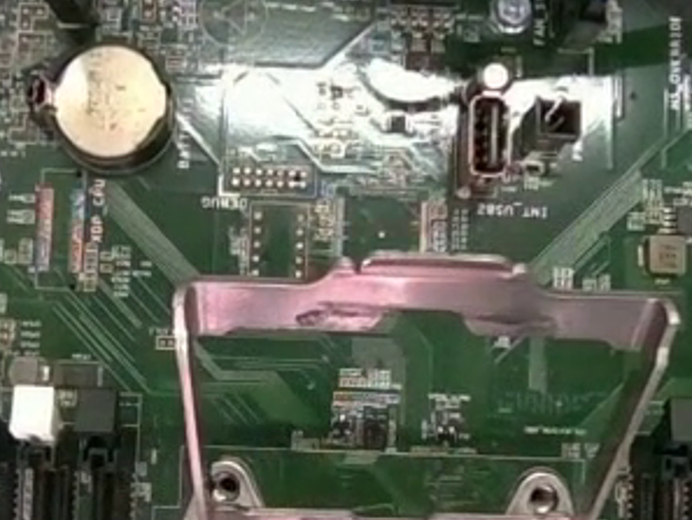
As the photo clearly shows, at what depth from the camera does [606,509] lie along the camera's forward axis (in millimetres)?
161

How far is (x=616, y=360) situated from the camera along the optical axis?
0.166m

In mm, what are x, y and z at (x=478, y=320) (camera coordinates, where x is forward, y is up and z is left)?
(166, -11, -24)

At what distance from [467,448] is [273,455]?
0.034 m

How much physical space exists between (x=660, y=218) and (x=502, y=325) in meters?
0.035

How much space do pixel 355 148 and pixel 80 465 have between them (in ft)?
0.241

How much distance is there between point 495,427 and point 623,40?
0.075m

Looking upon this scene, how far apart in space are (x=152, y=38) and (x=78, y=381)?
2.49 inches

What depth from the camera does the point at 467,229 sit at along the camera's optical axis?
168 mm

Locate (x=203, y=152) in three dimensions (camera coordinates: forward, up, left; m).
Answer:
(0.168, 0.019, 0.026)

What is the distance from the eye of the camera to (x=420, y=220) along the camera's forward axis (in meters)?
0.168

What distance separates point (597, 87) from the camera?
6.81 inches

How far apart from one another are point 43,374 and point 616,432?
102mm

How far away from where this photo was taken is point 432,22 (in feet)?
0.570

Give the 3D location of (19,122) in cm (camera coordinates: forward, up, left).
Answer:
(16.8, 2.5, 5.9)

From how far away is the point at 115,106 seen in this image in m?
0.163

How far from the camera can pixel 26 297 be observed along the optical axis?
0.163 m

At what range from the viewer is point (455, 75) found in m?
0.172
